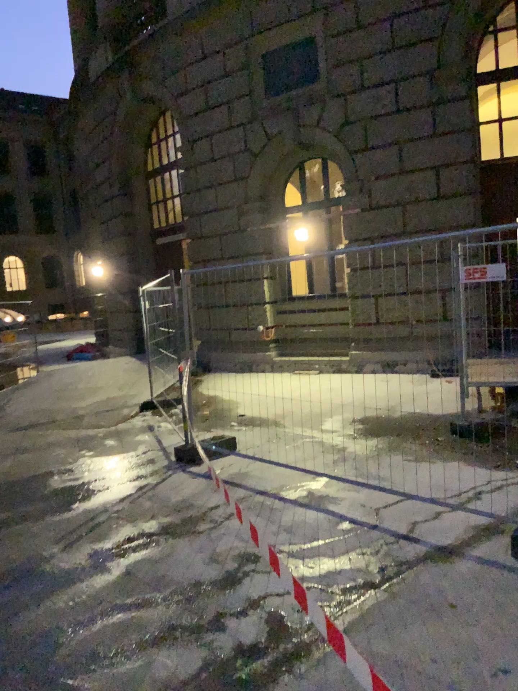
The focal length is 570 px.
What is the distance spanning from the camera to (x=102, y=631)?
9.50ft

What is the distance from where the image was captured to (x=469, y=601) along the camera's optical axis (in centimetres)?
293

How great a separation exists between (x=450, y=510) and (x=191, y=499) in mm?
2002

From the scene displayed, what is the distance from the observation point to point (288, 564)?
3.46 meters

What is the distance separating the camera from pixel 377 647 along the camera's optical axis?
8.43 ft

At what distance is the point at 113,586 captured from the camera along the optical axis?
336 cm

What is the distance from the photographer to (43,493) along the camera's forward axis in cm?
497

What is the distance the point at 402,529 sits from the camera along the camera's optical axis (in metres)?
3.86

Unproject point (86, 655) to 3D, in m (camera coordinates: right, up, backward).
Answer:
(-0.81, -1.50, -2.70)

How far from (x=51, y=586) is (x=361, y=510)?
2.16 meters

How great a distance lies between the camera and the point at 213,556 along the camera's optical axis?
3.66 metres

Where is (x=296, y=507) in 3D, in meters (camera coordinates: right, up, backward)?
(0.30, -1.28, -4.35)

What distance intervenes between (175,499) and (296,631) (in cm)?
208

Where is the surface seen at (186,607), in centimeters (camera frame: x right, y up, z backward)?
(-38, -144, -308)

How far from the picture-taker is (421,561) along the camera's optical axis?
11.1ft
